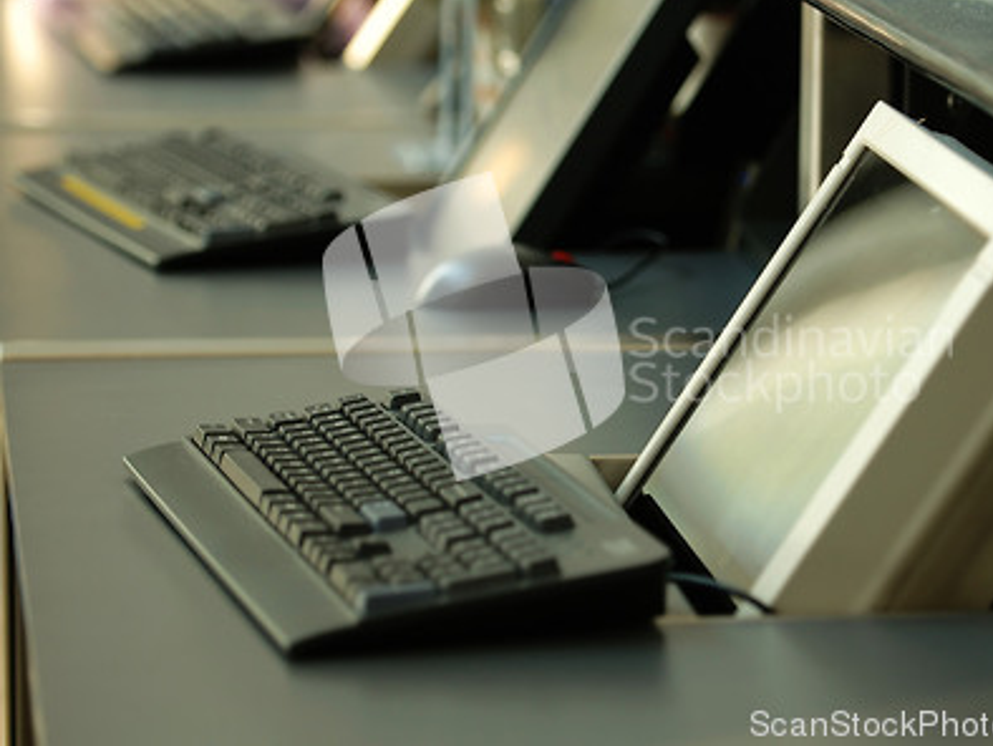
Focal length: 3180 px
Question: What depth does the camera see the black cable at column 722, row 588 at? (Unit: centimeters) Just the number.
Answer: 168.1

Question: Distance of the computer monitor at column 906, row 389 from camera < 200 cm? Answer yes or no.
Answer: Yes

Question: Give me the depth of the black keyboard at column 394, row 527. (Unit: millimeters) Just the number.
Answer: 1670

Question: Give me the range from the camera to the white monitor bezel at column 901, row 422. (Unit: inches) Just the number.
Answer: 64.0

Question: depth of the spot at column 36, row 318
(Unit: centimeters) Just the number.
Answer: 223.3

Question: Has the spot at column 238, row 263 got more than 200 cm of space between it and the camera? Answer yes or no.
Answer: Yes

